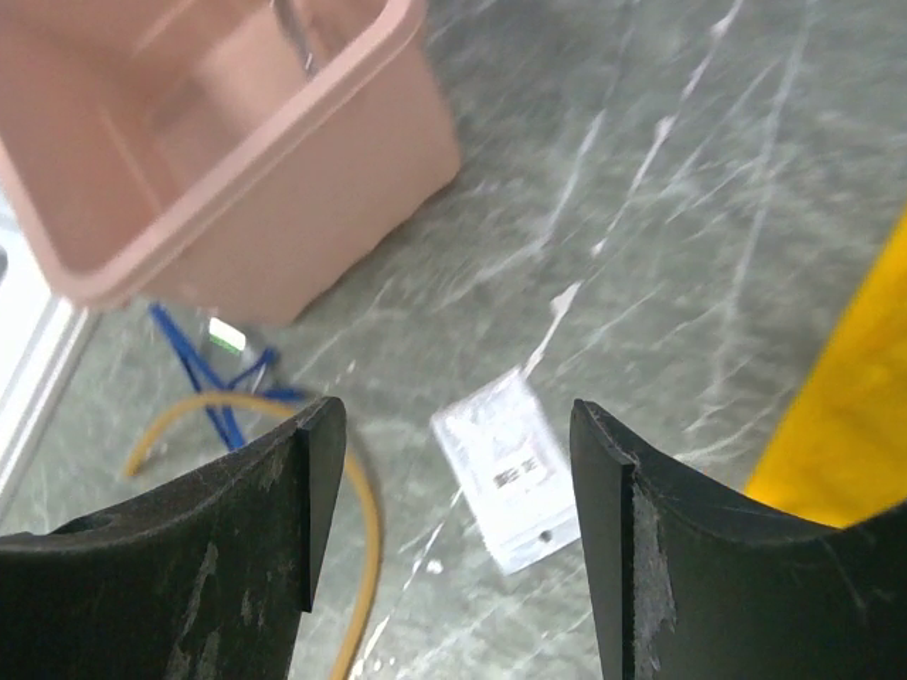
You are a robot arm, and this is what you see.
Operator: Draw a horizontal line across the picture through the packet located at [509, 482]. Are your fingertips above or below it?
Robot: above
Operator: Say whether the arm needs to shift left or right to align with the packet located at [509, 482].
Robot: right
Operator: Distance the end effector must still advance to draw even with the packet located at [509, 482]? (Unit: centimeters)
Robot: 7.2 centimeters
